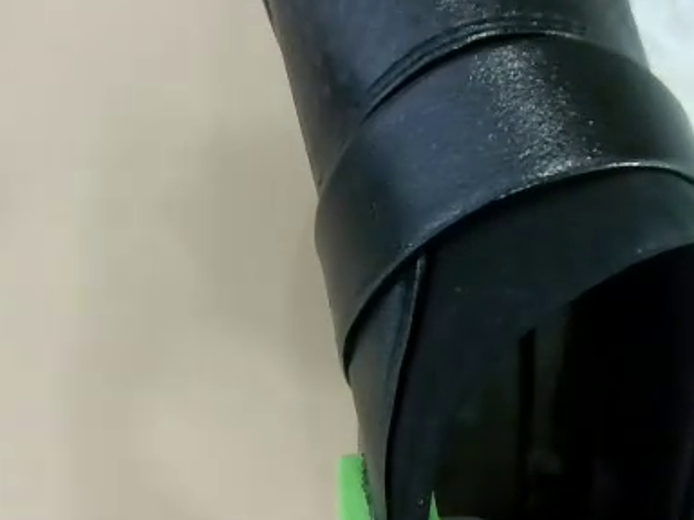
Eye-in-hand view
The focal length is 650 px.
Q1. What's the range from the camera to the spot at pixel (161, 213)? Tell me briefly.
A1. Approximately 401 millimetres.

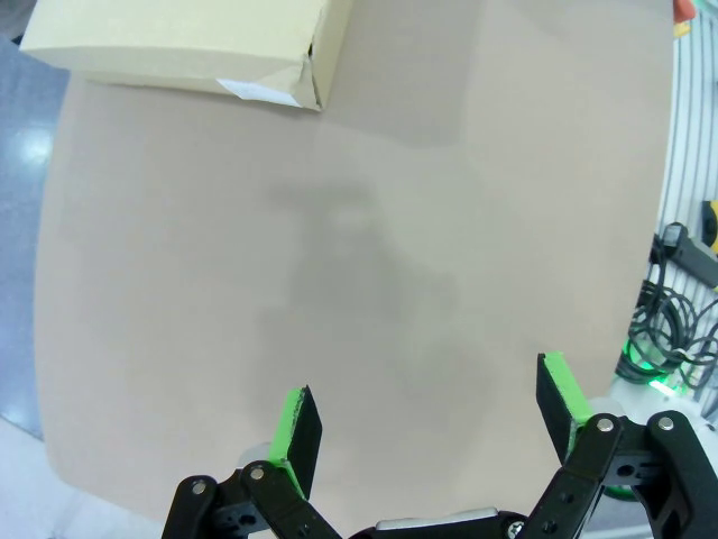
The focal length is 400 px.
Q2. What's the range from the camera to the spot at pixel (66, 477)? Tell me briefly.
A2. Approximately 354 millimetres.

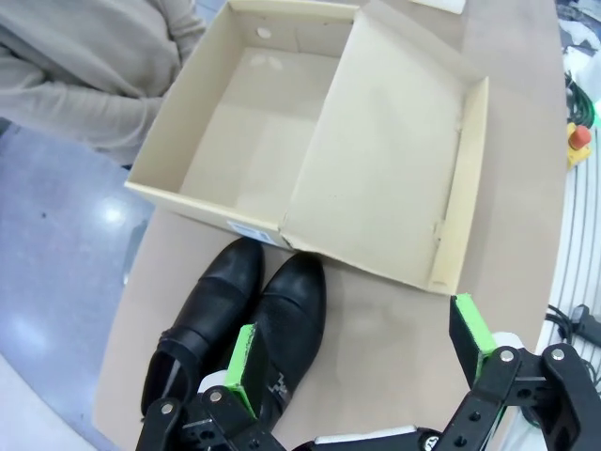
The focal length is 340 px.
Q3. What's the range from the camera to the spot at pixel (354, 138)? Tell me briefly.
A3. Approximately 364 millimetres.

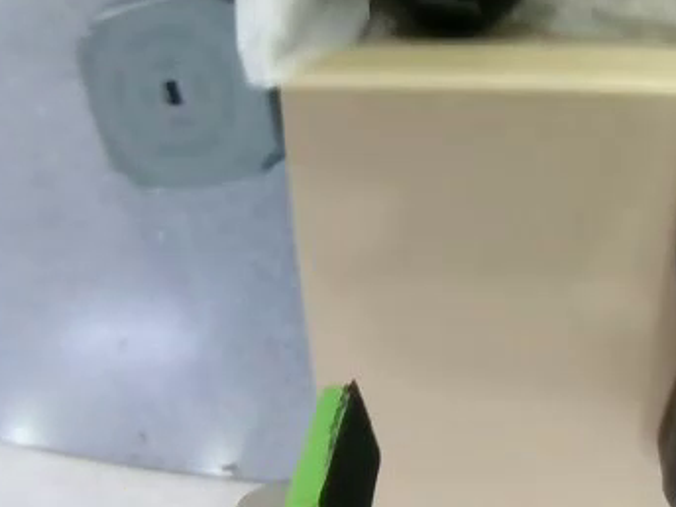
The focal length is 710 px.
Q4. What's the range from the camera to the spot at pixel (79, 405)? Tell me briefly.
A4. Approximately 1806 millimetres.

